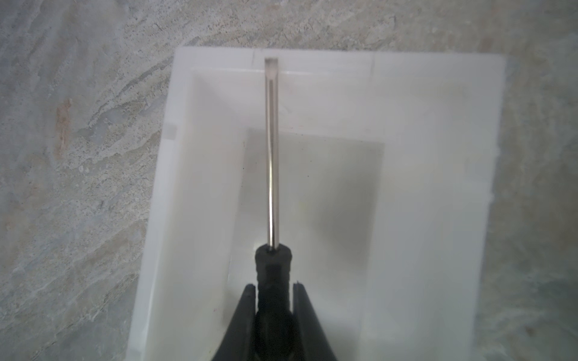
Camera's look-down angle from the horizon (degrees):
82
